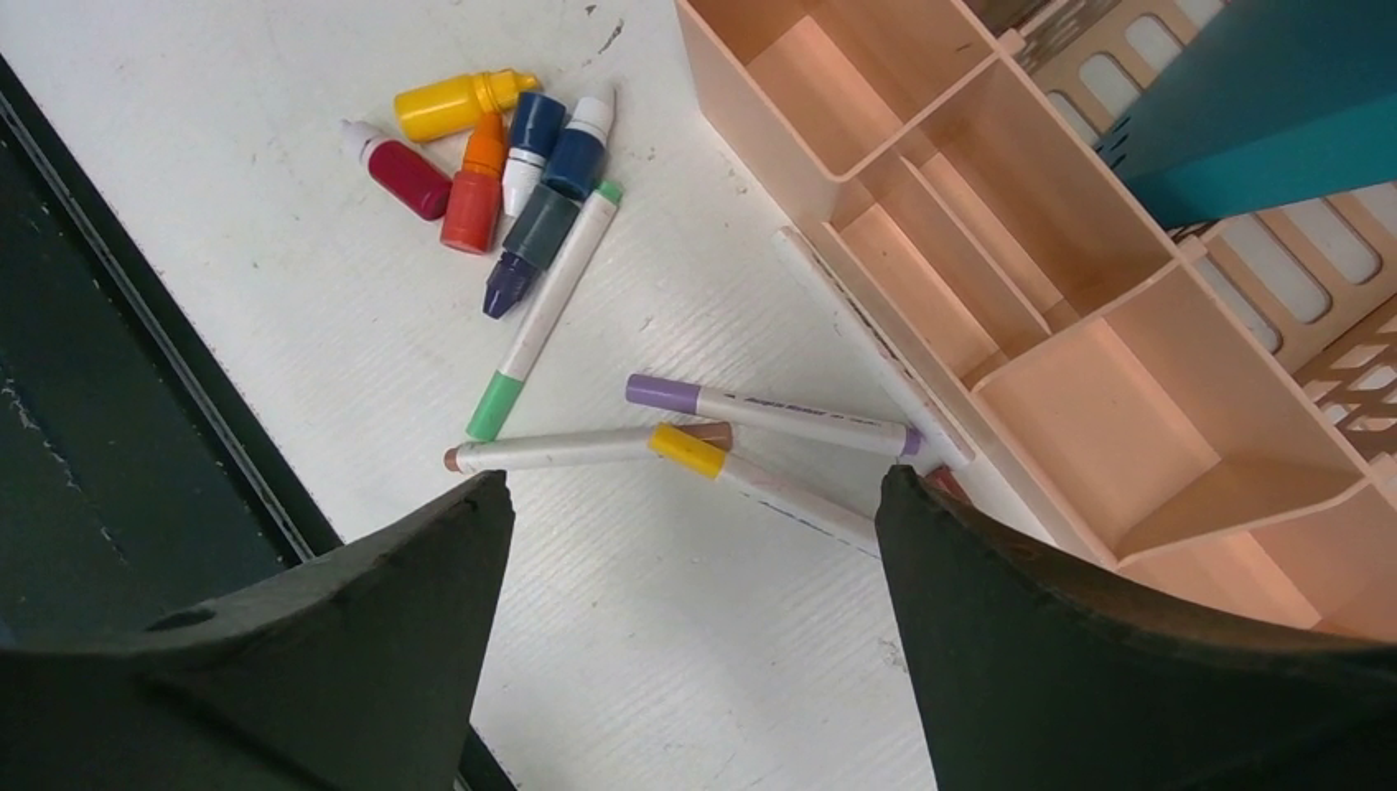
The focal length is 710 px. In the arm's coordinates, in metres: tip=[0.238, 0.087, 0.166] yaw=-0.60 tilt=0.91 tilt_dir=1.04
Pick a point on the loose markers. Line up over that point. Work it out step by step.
Loose markers: at (766, 414)
Spot straight below the gripper: (729, 456)
Offset right in the picture ≈ 0.015 m
Offset up in the picture ≈ 0.017 m
Picture right, in the arm's axes = (cos(yaw), sin(yaw)) = (cos(-0.60), sin(-0.60)) = (0.825, -0.565)
Picture up, in the arm's axes = (-sin(yaw), cos(yaw)) = (0.565, 0.825)
Move = offset right × picture right + offset up × picture up = 0.015 × (0.825, -0.565) + 0.017 × (0.565, 0.825) = (0.022, 0.006) m
Target = tip + move = (0.238, 0.087) + (0.022, 0.006) = (0.260, 0.093) m
Distance to move = √(0.022² + 0.006²) = 0.023 m
Already lined up (within 0.02 m)? 0.023 ≥ 0.02, so no
